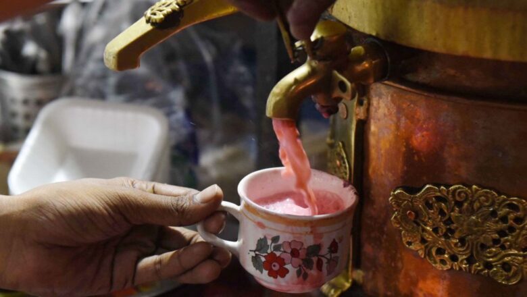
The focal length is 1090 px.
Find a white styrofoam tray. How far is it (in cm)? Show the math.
Location: (91, 144)
Opposite edges: (18, 154), (167, 134)
Apparent size = √((167 - 18)² + (154 - 134)²) = 150 px
Actual size ≈ 15.5 cm
Depth = focal length · actual size / apparent size = 1090 · 15.5 / 150 = 112.6 cm
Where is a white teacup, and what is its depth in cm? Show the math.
Location: (288, 235)
Opposite edges: (201, 223), (349, 243)
Apparent size = √((349 - 201)² + (243 - 223)²) = 149 px
Actual size ≈ 10.3 cm
Depth = focal length · actual size / apparent size = 1090 · 10.3 / 149 = 75.3 cm
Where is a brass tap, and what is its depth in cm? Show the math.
Location: (327, 71)
Opposite edges: (266, 108), (375, 43)
Apparent size = √((375 - 266)² + (108 - 43)²) = 127 px
Actual size ≈ 8.1 cm
Depth = focal length · actual size / apparent size = 1090 · 8.1 / 127 = 69.5 cm
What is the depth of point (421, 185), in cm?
72.7
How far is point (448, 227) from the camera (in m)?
0.72
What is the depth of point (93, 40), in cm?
132.9
